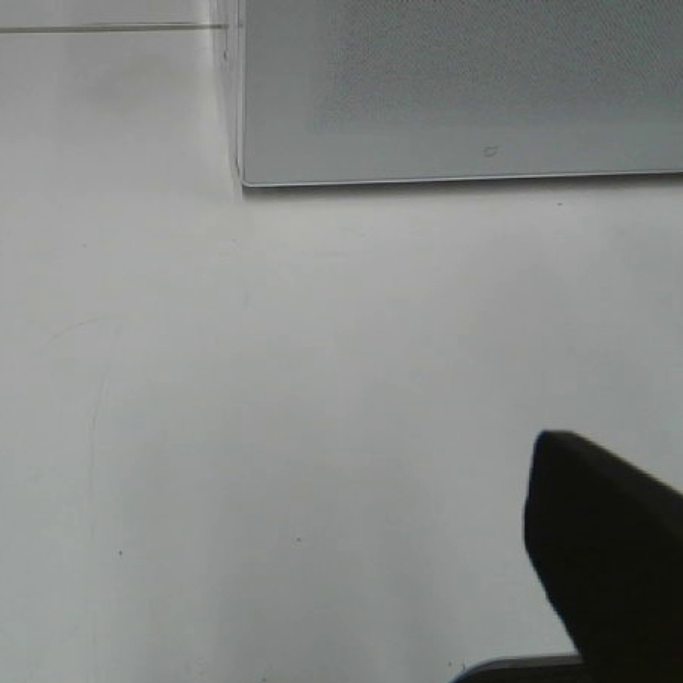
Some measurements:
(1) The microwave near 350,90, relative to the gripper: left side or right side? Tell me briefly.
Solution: right
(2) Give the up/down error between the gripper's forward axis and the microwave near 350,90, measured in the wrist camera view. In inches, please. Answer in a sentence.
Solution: Moving 1.7 in up aligns it.
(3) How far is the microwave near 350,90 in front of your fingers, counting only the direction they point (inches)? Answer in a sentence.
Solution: I'd say 16.3 in.
